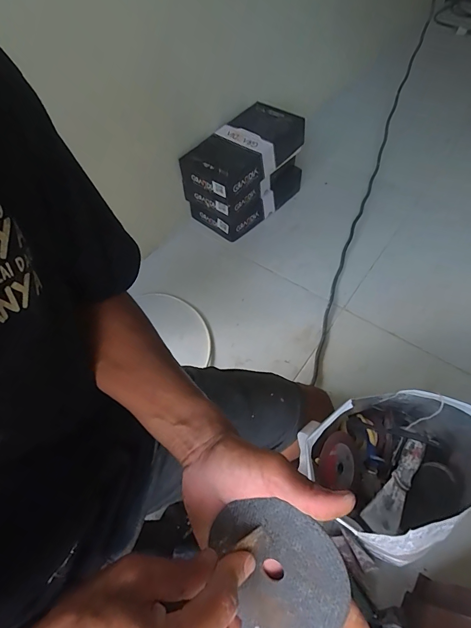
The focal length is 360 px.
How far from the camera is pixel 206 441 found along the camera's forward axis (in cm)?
29.7

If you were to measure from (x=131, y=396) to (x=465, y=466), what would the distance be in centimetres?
50.0

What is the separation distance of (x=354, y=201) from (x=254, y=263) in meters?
0.385

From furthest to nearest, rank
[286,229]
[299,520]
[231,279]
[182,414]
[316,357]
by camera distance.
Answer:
[286,229] → [231,279] → [316,357] → [182,414] → [299,520]

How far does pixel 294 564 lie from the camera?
0.249 meters

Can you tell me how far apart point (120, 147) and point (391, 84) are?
2.626ft

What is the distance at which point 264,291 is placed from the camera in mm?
871

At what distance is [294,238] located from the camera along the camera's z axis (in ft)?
3.218

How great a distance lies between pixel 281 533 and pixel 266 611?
0.062m

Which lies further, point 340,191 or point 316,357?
point 340,191

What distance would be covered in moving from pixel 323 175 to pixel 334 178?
4.1 cm

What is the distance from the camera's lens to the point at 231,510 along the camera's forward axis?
0.881ft

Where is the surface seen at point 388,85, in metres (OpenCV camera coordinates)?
(0.450, -0.672, 1.049)

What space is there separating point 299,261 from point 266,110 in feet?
1.331

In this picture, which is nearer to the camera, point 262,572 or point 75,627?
point 75,627

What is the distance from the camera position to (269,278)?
898 millimetres

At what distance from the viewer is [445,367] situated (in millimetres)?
738

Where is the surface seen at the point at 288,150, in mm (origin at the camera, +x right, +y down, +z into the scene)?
(133, -413, 904)

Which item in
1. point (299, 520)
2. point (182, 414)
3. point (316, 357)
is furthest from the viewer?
point (316, 357)

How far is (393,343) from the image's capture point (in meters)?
0.769

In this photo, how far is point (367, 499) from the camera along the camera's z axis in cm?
50.5

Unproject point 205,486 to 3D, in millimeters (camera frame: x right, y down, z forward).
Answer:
(-24, 135, 279)

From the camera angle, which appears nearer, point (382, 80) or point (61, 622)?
point (61, 622)
